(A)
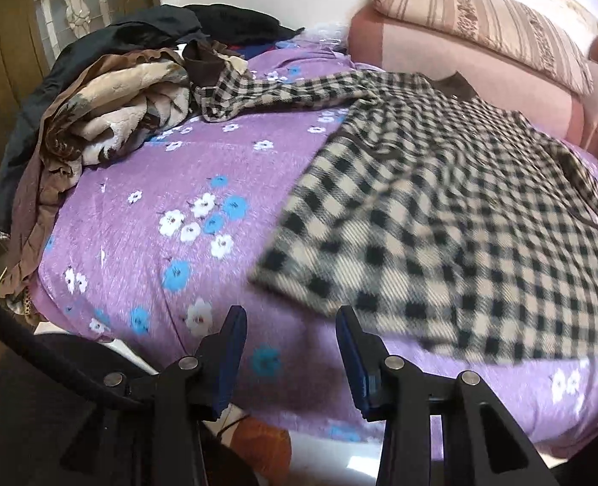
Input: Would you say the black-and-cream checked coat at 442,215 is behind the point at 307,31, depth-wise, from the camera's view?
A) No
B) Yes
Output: A
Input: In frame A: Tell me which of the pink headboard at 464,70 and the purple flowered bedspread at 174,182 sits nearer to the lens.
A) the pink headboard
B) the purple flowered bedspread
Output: B
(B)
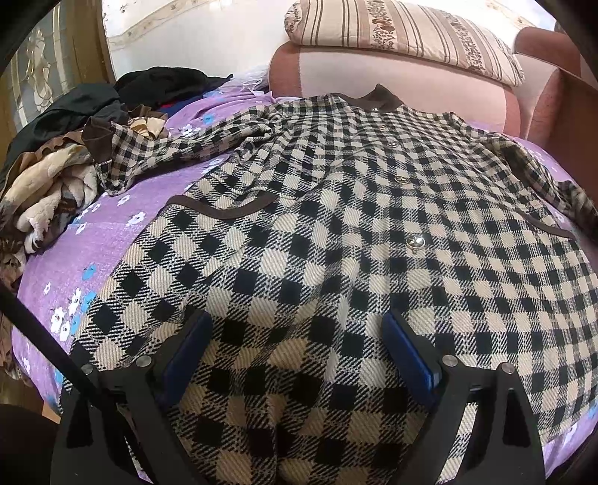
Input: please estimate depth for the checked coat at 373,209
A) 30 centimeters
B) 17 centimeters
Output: B
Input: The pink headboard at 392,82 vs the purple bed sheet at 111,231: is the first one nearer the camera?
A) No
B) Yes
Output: A
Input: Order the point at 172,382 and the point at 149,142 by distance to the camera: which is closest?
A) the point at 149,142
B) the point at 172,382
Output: B
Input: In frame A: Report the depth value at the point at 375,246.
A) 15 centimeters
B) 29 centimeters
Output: A
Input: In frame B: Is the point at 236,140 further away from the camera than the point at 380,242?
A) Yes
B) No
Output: A
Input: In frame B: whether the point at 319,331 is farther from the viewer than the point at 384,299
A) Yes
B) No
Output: B
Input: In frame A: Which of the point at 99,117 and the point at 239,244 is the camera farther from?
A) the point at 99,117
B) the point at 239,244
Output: A
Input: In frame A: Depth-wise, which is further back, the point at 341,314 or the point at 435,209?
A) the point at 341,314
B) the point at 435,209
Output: B
